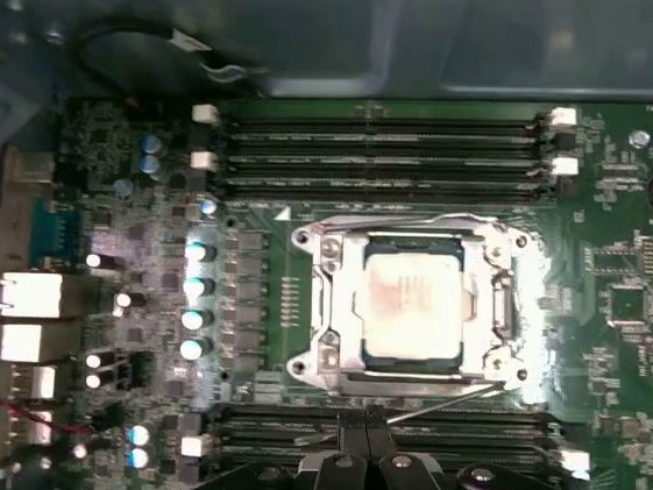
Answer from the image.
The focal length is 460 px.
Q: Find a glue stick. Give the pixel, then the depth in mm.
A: no glue stick visible
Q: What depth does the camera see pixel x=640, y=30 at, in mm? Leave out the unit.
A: 151
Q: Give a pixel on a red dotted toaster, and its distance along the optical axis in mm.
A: can't see any red dotted toaster
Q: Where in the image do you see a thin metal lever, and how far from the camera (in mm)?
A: x=432, y=405, 190 mm
